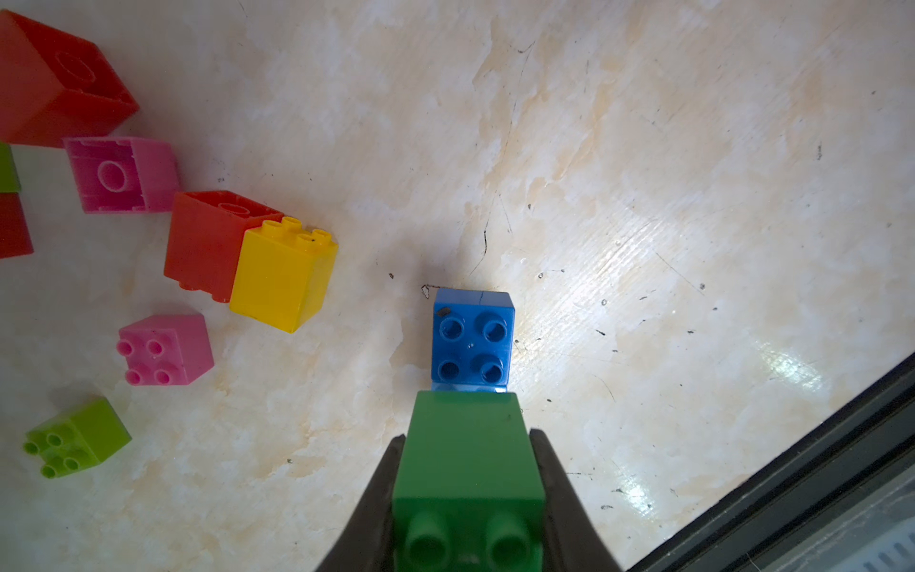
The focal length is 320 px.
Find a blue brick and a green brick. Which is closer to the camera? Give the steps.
Blue brick: pixel (474, 316), depth ≈ 12.4 cm
Green brick: pixel (468, 501), depth ≈ 6.6 cm
Compare the depths: 6.6 < 12.4
Closer to the camera: green brick
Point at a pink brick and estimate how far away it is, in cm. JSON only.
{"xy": [163, 344], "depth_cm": 16.7}
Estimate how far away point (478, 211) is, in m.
0.171
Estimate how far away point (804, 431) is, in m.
0.201
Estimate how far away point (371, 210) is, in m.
0.171
